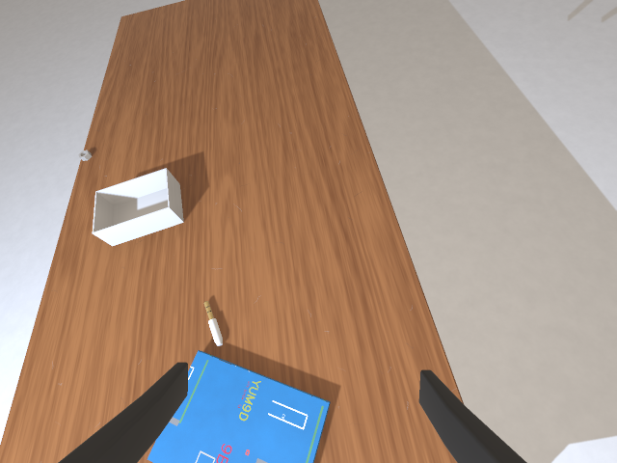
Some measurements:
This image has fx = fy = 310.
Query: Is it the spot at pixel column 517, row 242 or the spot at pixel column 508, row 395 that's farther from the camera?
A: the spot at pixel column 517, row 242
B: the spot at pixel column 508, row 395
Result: A: the spot at pixel column 517, row 242
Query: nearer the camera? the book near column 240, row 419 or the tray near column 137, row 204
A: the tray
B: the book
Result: B: the book
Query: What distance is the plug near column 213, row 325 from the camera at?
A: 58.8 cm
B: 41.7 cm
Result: B: 41.7 cm
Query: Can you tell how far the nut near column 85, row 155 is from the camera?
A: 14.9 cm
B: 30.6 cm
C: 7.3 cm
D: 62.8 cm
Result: D: 62.8 cm
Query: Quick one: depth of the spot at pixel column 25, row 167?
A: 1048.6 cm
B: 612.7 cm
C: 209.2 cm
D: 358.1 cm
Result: C: 209.2 cm
